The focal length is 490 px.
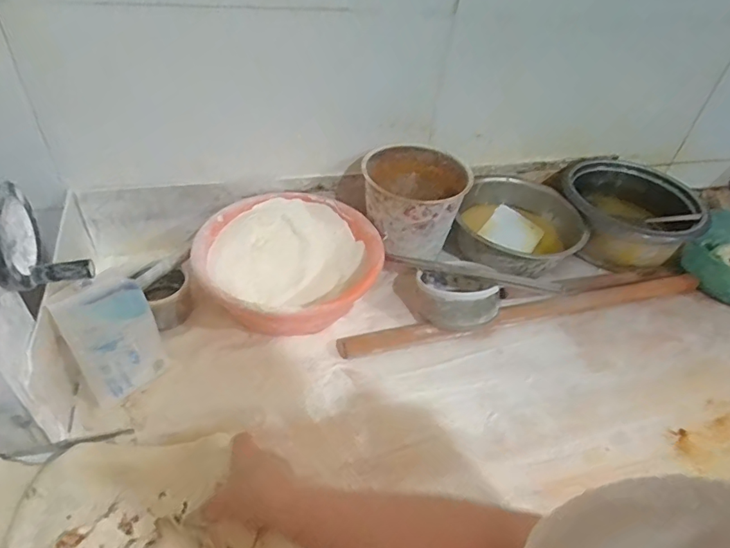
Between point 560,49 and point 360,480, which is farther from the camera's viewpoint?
point 560,49

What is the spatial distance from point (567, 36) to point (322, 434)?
2.924ft

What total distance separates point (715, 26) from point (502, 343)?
0.503 m

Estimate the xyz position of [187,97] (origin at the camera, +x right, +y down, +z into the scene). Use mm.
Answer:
(-271, -269, 745)

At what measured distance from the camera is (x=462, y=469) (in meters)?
0.624

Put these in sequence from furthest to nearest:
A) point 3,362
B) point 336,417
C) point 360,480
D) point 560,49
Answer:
point 560,49
point 336,417
point 360,480
point 3,362

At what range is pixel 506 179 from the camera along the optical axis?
924 mm

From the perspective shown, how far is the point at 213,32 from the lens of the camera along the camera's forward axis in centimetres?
70.0

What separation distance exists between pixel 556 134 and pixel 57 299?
4.027 ft

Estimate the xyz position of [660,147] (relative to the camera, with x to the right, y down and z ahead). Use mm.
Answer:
(698, -299, 1154)

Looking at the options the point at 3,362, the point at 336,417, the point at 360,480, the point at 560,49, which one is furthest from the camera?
the point at 560,49

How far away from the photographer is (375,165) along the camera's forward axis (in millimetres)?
826

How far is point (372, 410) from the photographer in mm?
680

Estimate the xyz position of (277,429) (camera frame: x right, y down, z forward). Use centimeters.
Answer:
(-11.5, 20.4, 64.2)

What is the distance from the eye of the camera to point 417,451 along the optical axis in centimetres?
64.2

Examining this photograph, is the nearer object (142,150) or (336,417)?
(336,417)

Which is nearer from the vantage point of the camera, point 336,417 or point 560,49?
point 336,417

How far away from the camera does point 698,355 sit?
0.778 metres

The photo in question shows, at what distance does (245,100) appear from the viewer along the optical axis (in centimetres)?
75.9

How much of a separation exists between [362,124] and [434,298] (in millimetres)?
303

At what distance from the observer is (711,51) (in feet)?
2.339

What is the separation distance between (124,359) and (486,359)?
51.0 centimetres

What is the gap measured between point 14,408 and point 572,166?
952 millimetres
